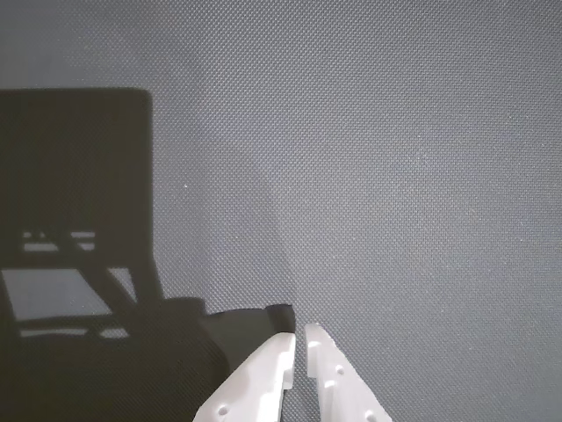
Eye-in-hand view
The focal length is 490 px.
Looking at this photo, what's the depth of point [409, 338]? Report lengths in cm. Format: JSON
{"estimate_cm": 13.3}
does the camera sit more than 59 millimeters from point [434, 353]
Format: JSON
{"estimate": true}
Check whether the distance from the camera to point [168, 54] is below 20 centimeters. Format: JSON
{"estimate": true}
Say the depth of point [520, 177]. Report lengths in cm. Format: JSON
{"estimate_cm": 13.4}
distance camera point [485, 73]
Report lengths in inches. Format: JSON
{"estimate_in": 5.2}
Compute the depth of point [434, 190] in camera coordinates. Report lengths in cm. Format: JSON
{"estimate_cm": 13.2}
